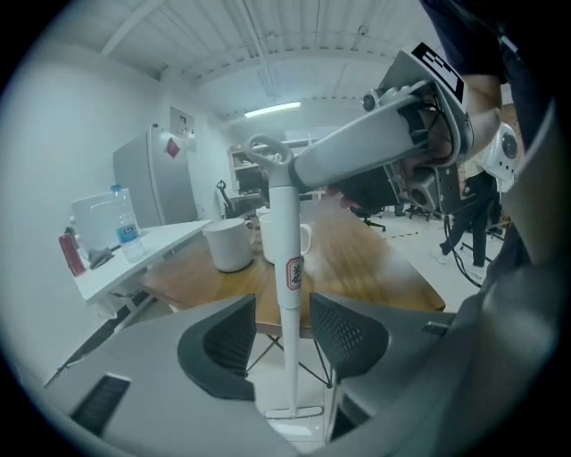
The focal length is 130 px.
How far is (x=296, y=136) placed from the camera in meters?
3.193

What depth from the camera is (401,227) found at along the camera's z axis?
6.958 ft

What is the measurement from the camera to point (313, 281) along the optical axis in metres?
0.214

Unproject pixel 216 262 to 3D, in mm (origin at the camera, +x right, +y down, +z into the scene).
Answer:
(-136, 82, 257)

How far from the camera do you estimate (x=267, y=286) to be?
219 millimetres

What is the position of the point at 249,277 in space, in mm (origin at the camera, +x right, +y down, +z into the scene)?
(-63, 103, 244)

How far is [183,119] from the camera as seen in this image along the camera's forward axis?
1397 mm

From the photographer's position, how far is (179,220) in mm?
1048

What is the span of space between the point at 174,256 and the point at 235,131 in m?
4.146

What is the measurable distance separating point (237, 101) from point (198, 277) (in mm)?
3718

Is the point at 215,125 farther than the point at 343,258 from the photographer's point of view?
Yes

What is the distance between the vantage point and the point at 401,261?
0.210 metres

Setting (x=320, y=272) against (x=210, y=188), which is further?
(x=210, y=188)

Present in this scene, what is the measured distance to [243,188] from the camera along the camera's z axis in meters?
3.243

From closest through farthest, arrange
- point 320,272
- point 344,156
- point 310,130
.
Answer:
point 344,156
point 320,272
point 310,130

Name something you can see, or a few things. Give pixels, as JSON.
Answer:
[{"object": "white table", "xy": [155, 248]}, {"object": "white broom handle", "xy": [288, 269]}]

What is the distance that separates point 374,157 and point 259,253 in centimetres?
30.4

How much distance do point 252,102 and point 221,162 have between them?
165.1 centimetres
